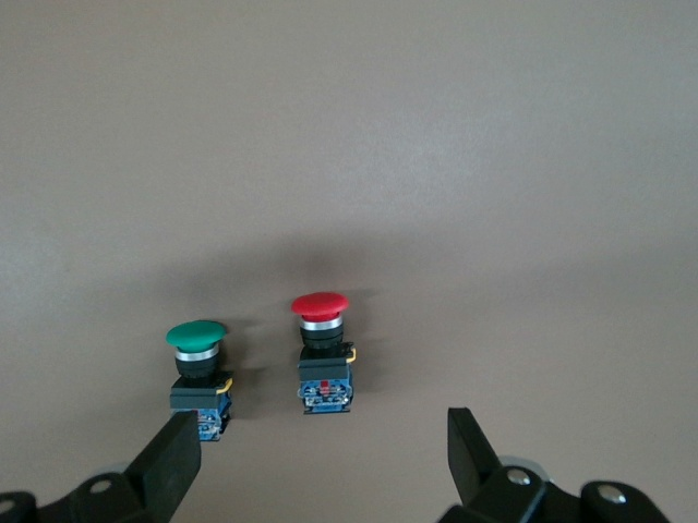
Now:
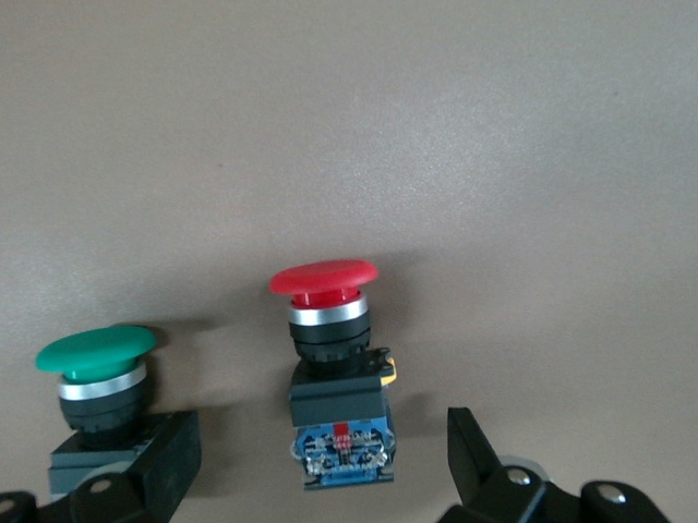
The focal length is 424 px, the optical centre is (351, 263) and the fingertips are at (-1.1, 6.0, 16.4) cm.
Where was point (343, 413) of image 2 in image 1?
[326, 375]
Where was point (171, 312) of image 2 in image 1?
[233, 315]
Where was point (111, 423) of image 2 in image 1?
[202, 374]
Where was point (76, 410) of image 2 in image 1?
[184, 366]
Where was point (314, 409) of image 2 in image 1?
[311, 373]
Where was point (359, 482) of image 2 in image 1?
[332, 411]
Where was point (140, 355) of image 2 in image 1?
[217, 340]
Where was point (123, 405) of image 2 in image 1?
[208, 366]
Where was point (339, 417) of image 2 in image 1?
[324, 377]
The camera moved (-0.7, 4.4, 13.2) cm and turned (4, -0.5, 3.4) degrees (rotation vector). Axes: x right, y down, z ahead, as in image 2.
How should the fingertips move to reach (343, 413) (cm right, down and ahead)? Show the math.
Same point in image 1: (326, 375)
Lens distortion: small
With the camera's turn undone = (326, 375) rotated by (-4, 0.5, -3.4) degrees = (337, 408)
Disparity in x = 337 - 343 = -6 px, too small to triangulate
Depth: about 15.1 cm
Right of the camera = (x - centre x) * depth / focal length = (343 - 351) * 15.1 / 424 = -0.3 cm
Down from the camera = (y - centre y) * depth / focal length = (413 - 263) * 15.1 / 424 = 5.3 cm
From the fingertips = (right, down, depth) - fingertips = (-0.3, 5.3, 15.1) - (-1.1, 6.0, 16.4) = (0.8, -0.7, -1.3) cm
Between the fingers? yes
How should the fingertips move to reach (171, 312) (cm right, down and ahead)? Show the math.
Same point in image 1: (233, 315)
Lens distortion: small
With the camera's turn undone = (233, 315) rotated by (-4, 0.5, -3.4) degrees = (240, 352)
Disparity in x = 240 - 171 = 69 px
Pixels from centre = 240 - 351 = -111 px
Depth = (focal length * move right - pixels from centre * move ahead) / disparity = (424 * (-0.7) - (-111) * 13.2) / 69 = (-296.8 - (-1465.2)) / 69 = 1168.4 / 69 = 16.9 cm
Right of the camera = (x - centre x) * depth / focal length = (171 - 351) * 16.9 / 424 = -7.2 cm
Down from the camera = (y - centre y) * depth / focal length = (312 - 263) * 16.9 / 424 = 2.0 cm
From the fingertips = (right, down, depth) - fingertips = (-7.2, 2.0, 16.9) - (-1.1, 6.0, 16.4) = (-6.1, -4.0, 0.5) cm
Between the fingers? no
